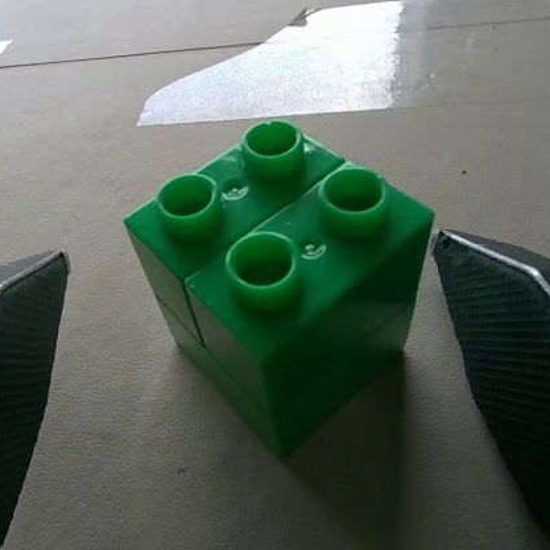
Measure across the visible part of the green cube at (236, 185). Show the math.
Actual size ≈ 3.6 cm
Edges: (154, 291), (287, 122)
Size in the image = sqrt((287 - 154)^2 + (291 - 122)^2) = 215 px
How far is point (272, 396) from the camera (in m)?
0.07
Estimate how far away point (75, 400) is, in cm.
10.5
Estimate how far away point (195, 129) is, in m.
0.16
